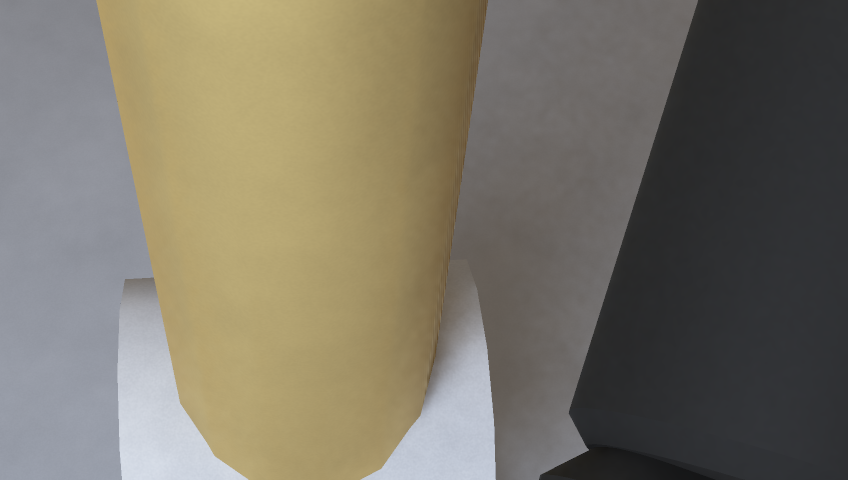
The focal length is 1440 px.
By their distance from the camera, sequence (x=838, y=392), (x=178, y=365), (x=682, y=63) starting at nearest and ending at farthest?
(x=838, y=392)
(x=682, y=63)
(x=178, y=365)

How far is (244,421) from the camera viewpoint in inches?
15.80

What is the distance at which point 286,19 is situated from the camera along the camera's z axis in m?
0.248

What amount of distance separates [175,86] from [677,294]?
0.152 meters

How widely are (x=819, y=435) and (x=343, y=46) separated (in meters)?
0.142

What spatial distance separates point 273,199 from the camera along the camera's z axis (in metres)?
0.298

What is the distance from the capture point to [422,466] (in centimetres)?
44.6

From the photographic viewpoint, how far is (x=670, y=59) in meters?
0.802

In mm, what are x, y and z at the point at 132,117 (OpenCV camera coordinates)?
(-61, -26, 303)

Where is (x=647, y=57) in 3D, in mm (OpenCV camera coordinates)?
(125, -102, 802)

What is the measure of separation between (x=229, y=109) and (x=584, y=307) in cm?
43.5

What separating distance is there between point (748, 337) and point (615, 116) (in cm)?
64.1

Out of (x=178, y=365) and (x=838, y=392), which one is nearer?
(x=838, y=392)

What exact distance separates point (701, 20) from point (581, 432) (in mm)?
48

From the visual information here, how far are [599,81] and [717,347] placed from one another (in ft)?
2.164

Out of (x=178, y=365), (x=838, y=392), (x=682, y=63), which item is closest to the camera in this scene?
(x=838, y=392)

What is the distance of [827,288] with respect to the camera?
0.137 meters

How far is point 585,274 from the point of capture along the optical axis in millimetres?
700

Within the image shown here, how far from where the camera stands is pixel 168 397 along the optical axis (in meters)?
0.439

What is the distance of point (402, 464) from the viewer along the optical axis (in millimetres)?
445

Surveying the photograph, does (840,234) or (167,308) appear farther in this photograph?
(167,308)

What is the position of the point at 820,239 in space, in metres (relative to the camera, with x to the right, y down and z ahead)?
(0.038, 0.000, 0.138)
